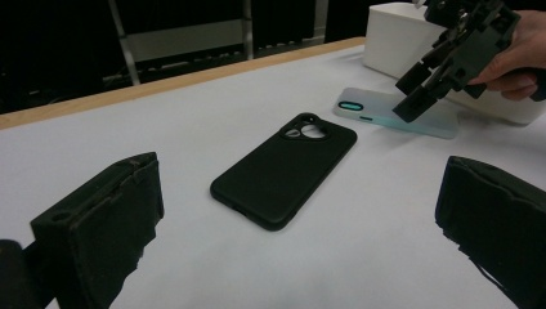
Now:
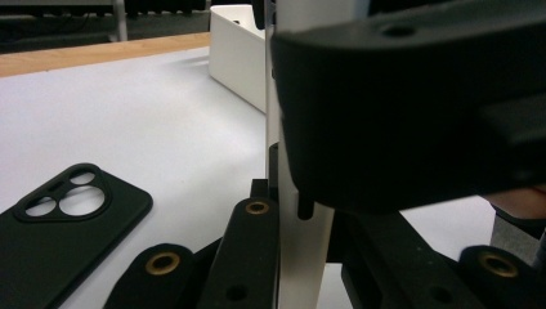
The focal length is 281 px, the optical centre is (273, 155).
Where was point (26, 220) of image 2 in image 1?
[287, 138]
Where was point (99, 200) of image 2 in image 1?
[322, 132]
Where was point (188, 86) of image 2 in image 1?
[350, 73]
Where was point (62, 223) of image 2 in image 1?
[307, 141]
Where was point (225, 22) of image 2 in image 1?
[385, 15]
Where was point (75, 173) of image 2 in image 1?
[303, 117]
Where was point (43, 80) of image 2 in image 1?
[254, 74]
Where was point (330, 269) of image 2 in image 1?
hidden
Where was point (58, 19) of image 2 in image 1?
[203, 61]
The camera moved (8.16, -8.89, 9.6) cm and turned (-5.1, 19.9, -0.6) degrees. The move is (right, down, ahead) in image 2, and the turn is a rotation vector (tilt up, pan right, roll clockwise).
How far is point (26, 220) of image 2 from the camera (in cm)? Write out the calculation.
Same point in image 1: (287, 138)
Lens distortion: small
Without the rotation = (287, 138) rotated by (5.1, -19.9, 0.6) degrees = (187, 111)
Shift in x = 187 - 26 = 161 px
Pixels from centre = 187 - 273 = -86 px
Depth = (focal length · move right - pixels from centre · move ahead) / shift = (281 · 8.16 - (-86) · 9.6) / 161 = (2292.96 - (-825.6)) / 161 = 3118.56 / 161 = 19.4 cm
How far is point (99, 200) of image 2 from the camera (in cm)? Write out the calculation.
Same point in image 1: (322, 132)
Lens distortion: small
Without the rotation = (322, 132) rotated by (5.1, -19.9, 0.6) degrees = (224, 106)
Shift in x = 224 - 99 = 125 px
Pixels from centre = 224 - 273 = -49 px
Depth = (focal length · move right - pixels from centre · move ahead) / shift = (281 · 8.16 - (-49) · 9.6) / 125 = (2292.96 - (-470.4)) / 125 = 2763.36 / 125 = 22.1 cm
